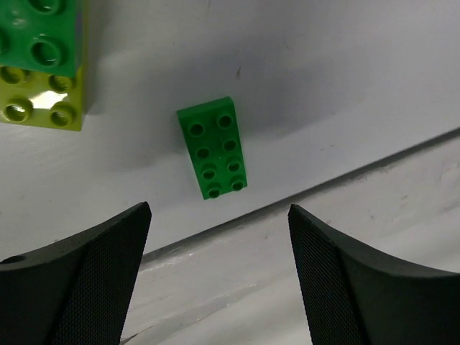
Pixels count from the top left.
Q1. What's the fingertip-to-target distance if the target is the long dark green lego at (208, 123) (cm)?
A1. 4.6

